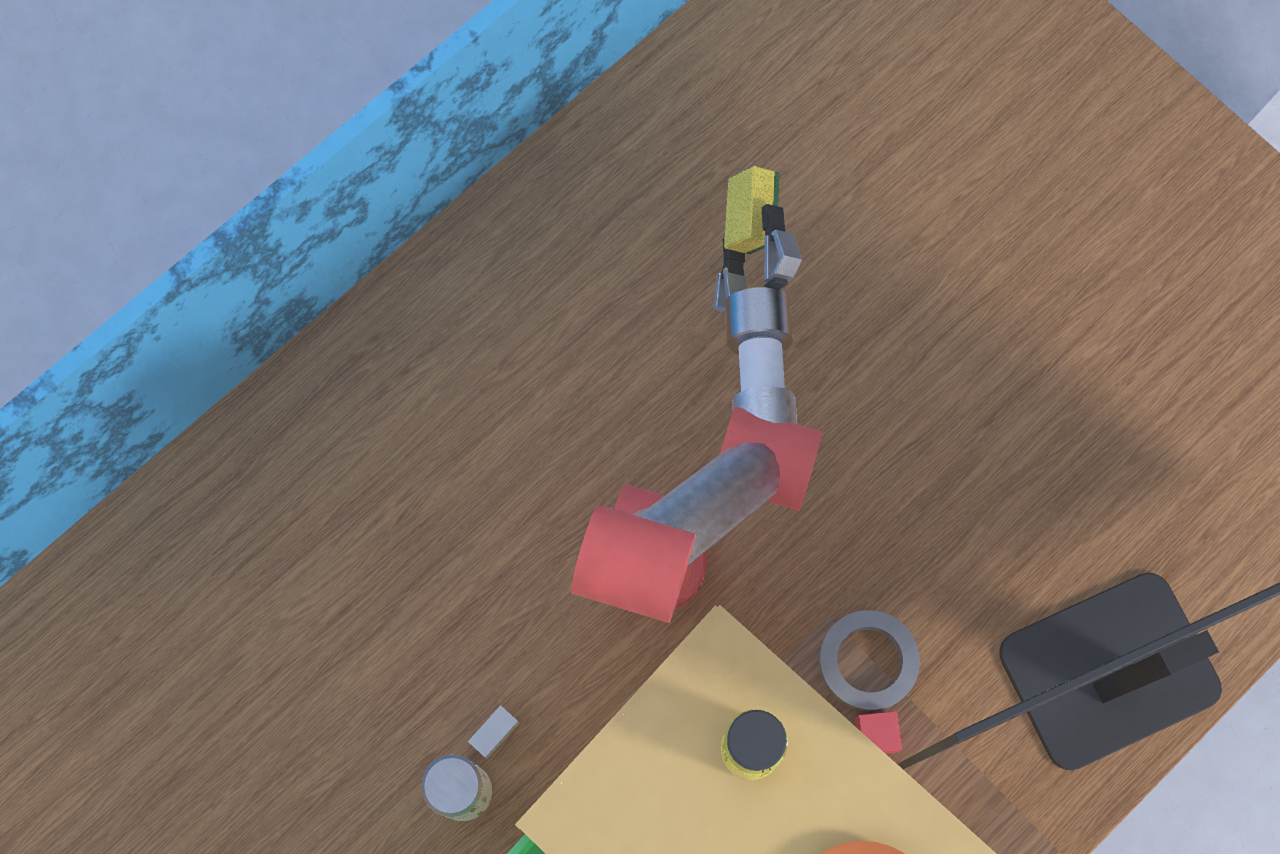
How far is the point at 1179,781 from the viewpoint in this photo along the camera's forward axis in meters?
2.61

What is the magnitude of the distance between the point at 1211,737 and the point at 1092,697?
782 millimetres

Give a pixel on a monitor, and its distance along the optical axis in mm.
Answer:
(1103, 702), 1949 mm

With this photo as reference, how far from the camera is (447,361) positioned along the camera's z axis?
2082 millimetres

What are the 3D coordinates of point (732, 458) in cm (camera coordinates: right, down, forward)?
(9.6, 3.3, 175.4)

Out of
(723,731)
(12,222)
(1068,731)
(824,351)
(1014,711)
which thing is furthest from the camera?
(12,222)

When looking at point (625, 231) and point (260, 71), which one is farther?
point (260, 71)

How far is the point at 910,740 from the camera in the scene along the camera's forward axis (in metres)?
1.95

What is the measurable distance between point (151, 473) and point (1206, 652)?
1.22m

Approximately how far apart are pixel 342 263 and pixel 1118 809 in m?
1.11

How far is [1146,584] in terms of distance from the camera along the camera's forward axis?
199.0cm

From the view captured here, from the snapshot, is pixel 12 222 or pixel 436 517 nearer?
pixel 436 517

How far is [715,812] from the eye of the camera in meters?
1.70

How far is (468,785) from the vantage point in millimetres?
1827

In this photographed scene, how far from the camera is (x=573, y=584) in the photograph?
1.60 meters

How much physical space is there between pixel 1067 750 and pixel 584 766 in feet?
1.95

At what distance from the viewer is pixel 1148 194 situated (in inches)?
83.91

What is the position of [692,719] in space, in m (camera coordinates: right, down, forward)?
(0.053, 0.297, 1.722)
